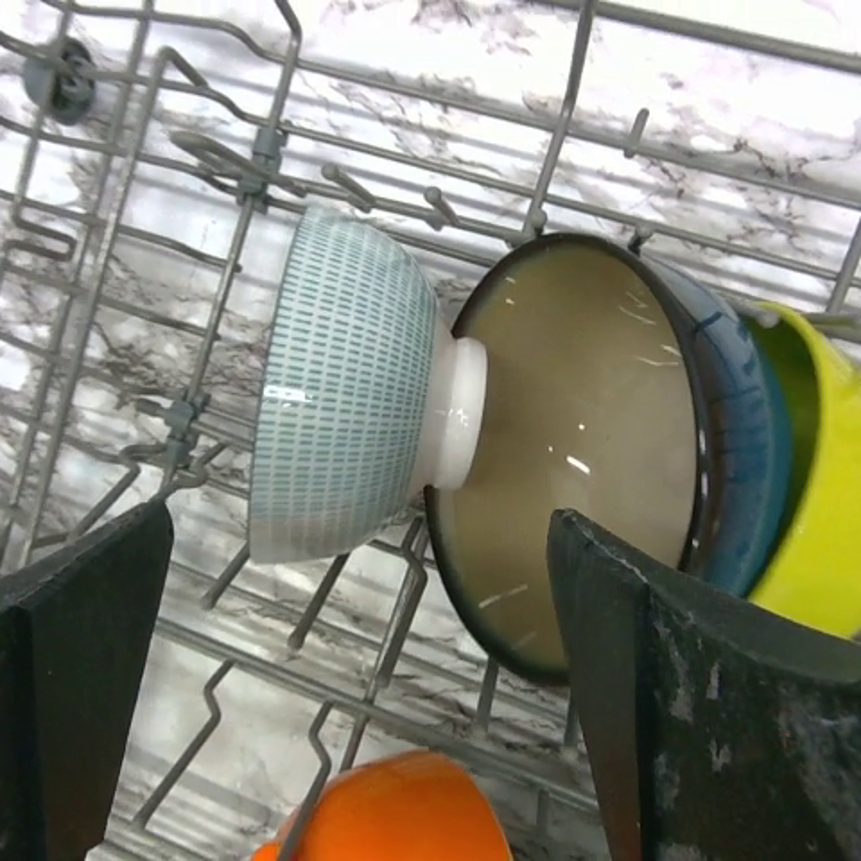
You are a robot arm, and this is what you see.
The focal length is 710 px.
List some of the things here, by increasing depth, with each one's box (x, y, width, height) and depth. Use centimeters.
1. blue bowl: [642, 257, 149, 340]; 14.9 cm
2. light blue patterned bowl: [248, 206, 238, 357]; 18.0 cm
3. orange bowl: [253, 750, 258, 111]; 22.1 cm

